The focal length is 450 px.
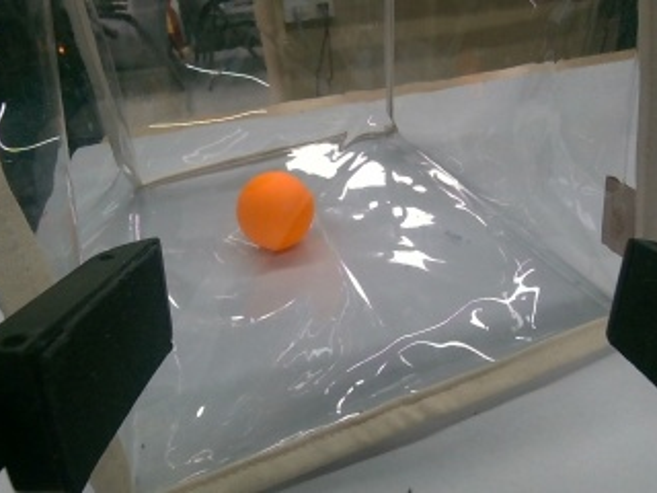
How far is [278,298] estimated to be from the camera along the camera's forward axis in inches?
8.67

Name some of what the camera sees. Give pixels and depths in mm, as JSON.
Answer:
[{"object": "ball", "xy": [276, 210], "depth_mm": 238}]

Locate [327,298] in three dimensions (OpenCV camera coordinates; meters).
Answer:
(0.000, 0.025, 0.217)

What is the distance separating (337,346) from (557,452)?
0.295ft

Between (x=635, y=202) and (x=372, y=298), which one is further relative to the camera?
(x=372, y=298)

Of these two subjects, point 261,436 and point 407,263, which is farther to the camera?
point 407,263

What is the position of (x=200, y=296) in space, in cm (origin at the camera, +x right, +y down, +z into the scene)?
(-6.5, 2.5, 22.7)

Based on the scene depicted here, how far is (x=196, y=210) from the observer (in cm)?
30.0

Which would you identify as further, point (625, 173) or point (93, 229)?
point (93, 229)

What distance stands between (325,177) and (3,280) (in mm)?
237

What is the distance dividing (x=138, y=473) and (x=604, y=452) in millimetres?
157

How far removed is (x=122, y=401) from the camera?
75 mm

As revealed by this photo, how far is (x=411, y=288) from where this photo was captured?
0.218 m

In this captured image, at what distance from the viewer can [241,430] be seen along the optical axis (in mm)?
164

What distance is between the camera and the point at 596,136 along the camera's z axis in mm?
201

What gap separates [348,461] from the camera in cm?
14.8

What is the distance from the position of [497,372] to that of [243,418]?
97 millimetres

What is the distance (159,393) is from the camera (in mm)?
181
